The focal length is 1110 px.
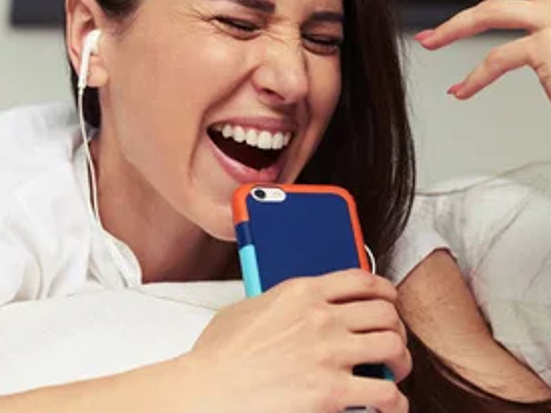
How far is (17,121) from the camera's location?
1.15m

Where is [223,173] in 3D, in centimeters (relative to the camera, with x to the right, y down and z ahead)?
(-5, -3, 102)

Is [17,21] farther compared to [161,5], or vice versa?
[17,21]

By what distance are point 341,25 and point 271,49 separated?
99 mm

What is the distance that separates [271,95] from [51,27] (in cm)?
137

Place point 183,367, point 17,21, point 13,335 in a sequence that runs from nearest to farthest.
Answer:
1. point 183,367
2. point 13,335
3. point 17,21

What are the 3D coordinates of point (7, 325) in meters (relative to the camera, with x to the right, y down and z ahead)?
(-0.21, 0.09, 0.88)

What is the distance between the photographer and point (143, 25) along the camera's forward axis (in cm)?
105

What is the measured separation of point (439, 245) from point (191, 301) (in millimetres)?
289

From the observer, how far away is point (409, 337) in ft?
3.37

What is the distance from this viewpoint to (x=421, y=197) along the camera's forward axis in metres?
1.25

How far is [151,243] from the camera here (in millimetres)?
1163

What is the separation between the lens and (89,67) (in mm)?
1109

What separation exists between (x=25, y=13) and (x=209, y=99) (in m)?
1.33

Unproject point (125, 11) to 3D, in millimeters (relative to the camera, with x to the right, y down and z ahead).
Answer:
(-147, -191, 1079)

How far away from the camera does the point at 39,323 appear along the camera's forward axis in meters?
0.86

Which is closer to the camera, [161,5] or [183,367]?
[183,367]

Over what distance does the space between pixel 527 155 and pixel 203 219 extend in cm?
145

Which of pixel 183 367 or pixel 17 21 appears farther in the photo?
pixel 17 21

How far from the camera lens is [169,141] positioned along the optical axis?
3.35 feet

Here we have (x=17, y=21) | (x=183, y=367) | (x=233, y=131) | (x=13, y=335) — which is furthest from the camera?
(x=17, y=21)

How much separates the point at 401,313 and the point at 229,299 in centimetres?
19

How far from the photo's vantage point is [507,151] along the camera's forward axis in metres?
2.34
